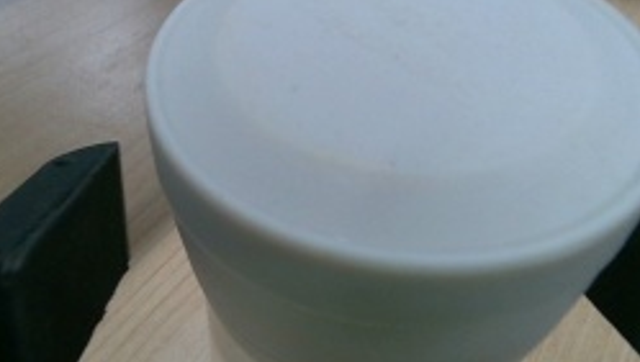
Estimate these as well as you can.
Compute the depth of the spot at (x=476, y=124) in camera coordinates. 7.9 cm
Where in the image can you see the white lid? (x=407, y=116)
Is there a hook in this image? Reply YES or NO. NO
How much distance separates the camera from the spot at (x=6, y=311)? 6.3 cm
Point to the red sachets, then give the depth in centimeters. I'd need a view that shows the red sachets, and this one doesn't.
